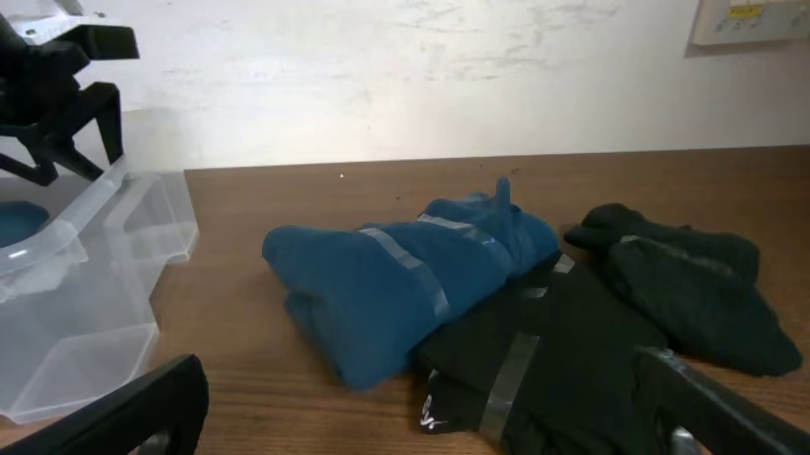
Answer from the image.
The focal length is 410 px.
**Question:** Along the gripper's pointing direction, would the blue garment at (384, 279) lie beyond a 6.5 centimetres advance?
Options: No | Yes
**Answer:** Yes

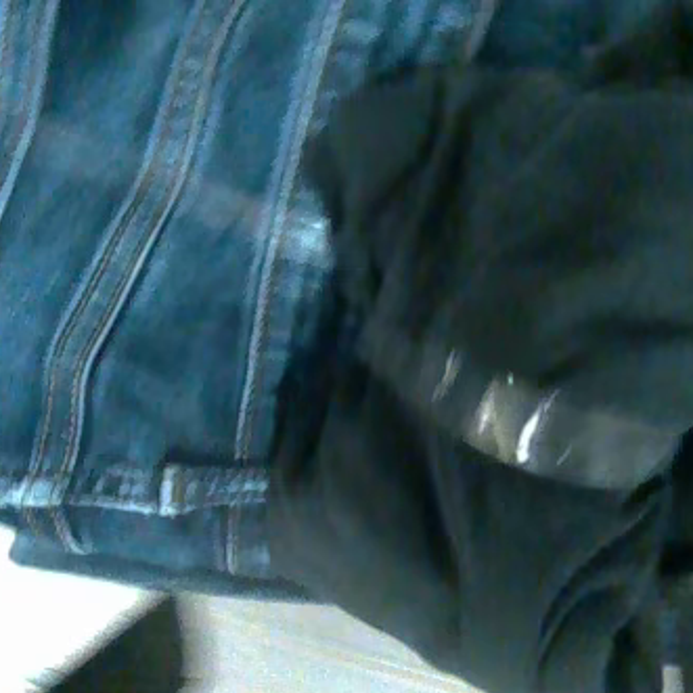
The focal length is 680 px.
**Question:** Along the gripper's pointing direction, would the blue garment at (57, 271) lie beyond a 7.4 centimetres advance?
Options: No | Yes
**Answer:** Yes

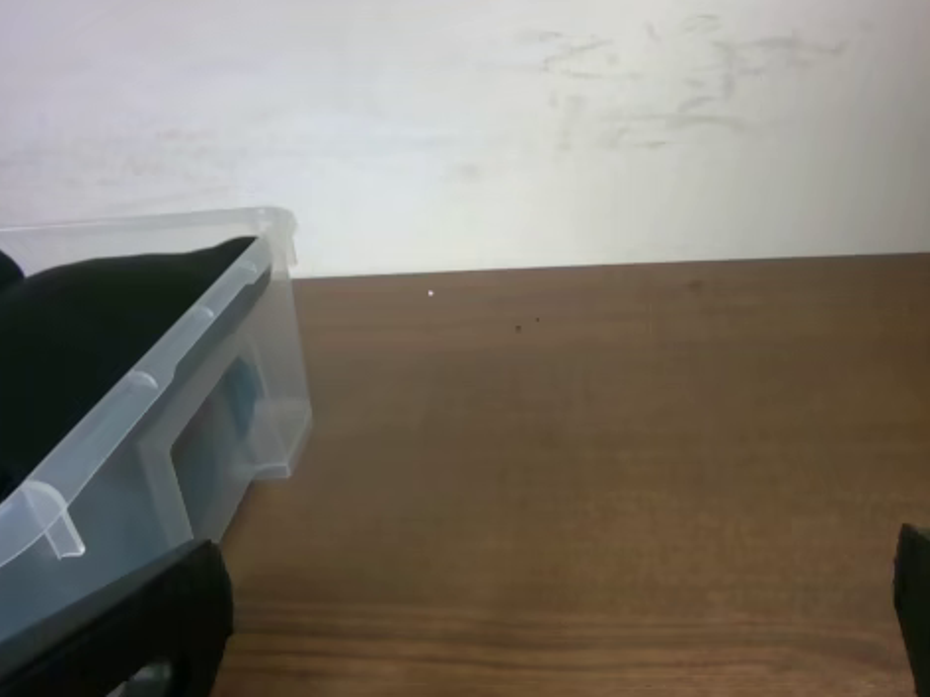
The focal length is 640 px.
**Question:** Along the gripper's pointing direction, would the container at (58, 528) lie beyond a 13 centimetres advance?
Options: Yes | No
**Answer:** No

